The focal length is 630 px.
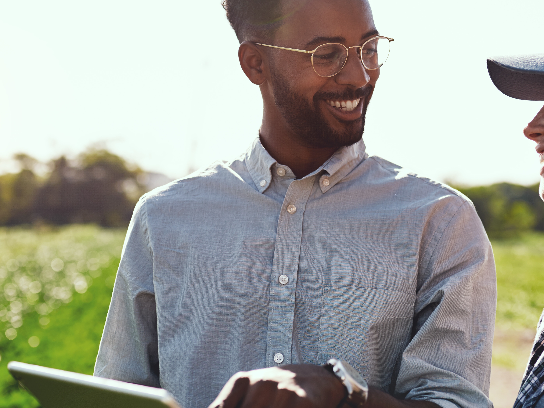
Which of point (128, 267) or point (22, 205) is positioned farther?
point (22, 205)

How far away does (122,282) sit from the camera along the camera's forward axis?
221cm

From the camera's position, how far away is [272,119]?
232cm

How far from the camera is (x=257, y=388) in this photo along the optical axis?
127 cm

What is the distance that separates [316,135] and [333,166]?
0.13 metres

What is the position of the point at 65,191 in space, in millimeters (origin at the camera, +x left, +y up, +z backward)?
(18703, 1191, -59909)

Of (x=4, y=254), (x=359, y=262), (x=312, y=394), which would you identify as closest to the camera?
(x=312, y=394)

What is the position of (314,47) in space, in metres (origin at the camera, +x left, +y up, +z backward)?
(-0.14, 0.52, -2.12)

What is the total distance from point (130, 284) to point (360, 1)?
1.24 m

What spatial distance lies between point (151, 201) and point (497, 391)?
8492 mm

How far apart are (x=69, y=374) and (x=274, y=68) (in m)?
1.38

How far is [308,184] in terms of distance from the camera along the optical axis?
2099mm

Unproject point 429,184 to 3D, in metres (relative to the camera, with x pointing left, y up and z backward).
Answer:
(-0.53, 0.07, -2.06)

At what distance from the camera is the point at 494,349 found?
13.8 meters

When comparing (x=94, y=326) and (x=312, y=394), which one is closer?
(x=312, y=394)

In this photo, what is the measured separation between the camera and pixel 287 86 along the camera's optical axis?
2.18m

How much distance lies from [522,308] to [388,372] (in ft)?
58.6

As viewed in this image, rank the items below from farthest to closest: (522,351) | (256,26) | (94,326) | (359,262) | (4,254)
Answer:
(4,254) > (522,351) > (94,326) > (256,26) > (359,262)

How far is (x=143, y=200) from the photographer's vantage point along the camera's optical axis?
7.37 ft

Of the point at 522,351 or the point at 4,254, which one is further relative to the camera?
the point at 4,254

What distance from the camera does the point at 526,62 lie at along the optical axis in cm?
185

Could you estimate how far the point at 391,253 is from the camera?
193 cm

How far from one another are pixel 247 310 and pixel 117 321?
0.48 meters
